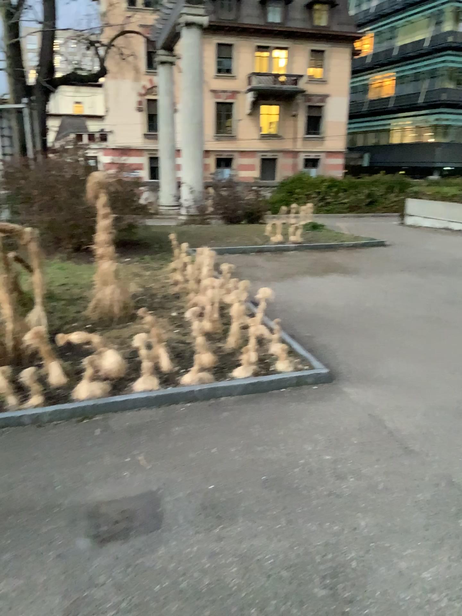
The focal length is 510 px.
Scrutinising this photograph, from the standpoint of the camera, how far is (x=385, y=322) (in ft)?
15.7

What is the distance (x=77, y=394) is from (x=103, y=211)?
71.0 inches

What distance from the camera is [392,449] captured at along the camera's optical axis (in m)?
2.71

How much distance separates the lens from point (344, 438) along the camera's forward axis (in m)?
2.85

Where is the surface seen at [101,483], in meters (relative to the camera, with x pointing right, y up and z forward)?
(-0.63, -0.89, 2.50)

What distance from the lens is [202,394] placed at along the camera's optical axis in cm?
339

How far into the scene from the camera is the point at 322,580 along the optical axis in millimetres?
1870

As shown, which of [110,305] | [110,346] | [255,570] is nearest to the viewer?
[255,570]

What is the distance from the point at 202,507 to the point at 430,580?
970mm

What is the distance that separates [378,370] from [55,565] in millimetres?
2551

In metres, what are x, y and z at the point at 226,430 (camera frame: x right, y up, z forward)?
(-0.02, -0.76, 2.98)

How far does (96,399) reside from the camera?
330 cm

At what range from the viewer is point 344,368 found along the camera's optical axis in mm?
3811

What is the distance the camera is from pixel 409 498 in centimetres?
232

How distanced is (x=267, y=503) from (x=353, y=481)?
1.47 ft

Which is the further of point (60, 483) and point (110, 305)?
point (110, 305)

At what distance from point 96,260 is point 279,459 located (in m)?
2.69

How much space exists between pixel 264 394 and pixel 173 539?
1.44 m

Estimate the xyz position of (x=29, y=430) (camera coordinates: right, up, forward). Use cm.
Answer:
(-118, -76, 299)

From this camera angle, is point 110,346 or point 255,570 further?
point 110,346

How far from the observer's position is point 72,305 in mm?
4973

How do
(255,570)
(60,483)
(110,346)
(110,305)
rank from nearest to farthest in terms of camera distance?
1. (255,570)
2. (60,483)
3. (110,346)
4. (110,305)

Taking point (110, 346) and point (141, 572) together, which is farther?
point (110, 346)
